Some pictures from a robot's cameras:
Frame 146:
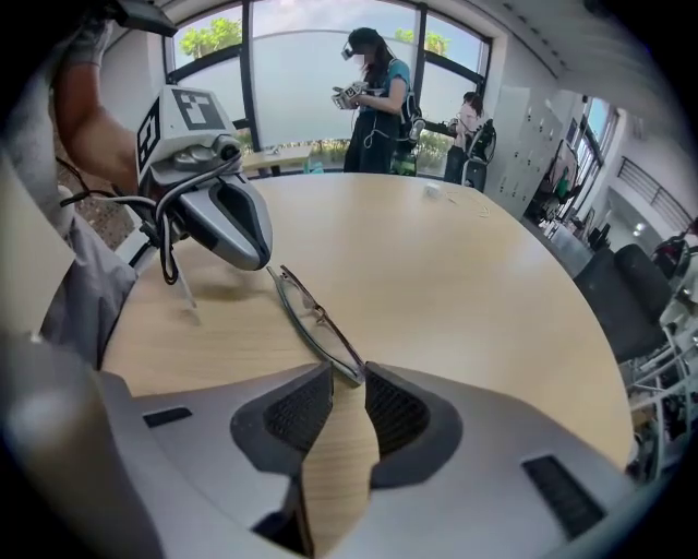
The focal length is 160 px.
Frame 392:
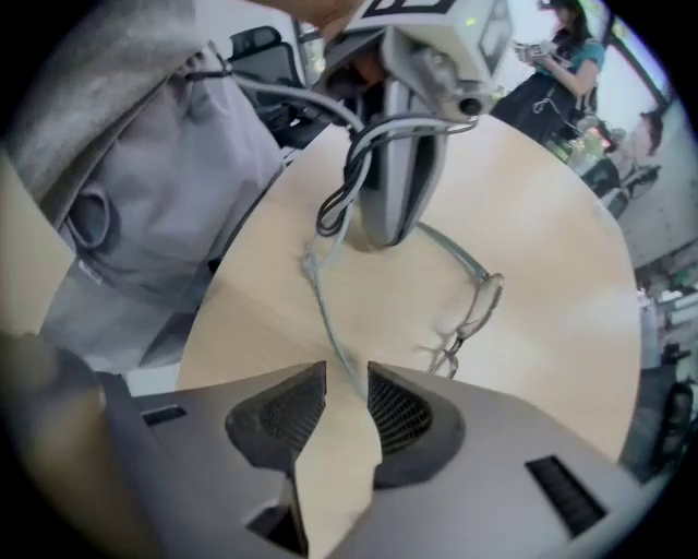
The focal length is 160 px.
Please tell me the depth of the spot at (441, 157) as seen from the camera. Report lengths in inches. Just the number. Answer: 4.5
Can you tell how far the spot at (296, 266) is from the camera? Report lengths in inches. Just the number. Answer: 6.9
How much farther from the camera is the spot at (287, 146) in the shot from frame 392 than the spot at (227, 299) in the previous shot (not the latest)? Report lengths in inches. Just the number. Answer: 24.2
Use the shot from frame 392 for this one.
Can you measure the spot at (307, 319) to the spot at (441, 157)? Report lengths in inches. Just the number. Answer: 7.8
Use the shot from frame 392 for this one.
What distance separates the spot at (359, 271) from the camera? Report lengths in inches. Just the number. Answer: 6.7
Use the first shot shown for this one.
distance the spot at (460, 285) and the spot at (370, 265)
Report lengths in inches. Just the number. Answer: 5.1
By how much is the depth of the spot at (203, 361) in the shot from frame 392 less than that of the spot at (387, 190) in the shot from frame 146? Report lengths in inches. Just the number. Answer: 9.0
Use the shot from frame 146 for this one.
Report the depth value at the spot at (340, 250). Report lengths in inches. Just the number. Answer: 9.2
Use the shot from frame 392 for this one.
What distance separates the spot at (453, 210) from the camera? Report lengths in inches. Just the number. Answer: 7.1
